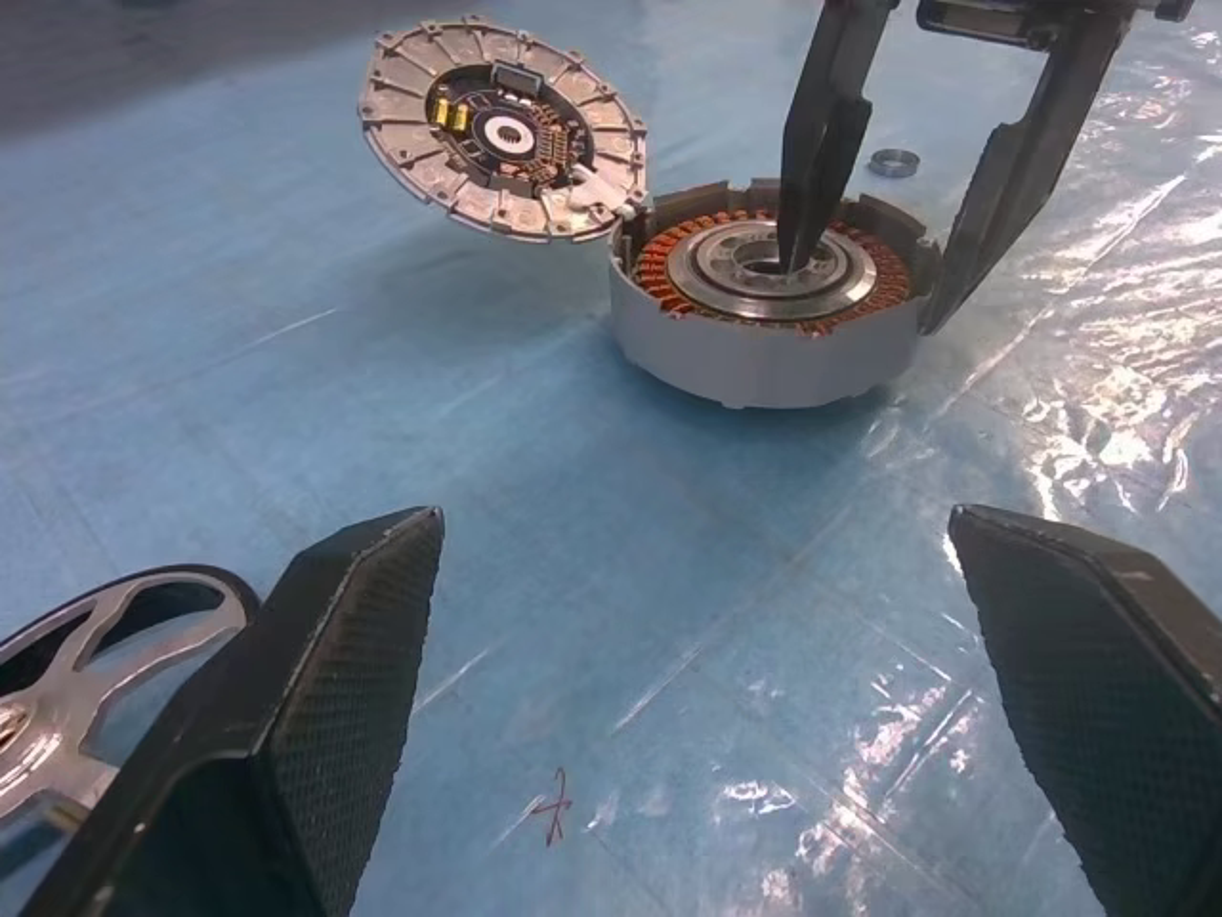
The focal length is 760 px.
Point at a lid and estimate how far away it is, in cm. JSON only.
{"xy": [499, 128], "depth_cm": 24.1}
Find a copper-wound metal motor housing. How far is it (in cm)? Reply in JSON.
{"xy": [736, 333], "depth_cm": 19.4}
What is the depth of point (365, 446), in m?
0.223
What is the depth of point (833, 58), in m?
0.187
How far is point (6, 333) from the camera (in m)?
0.282
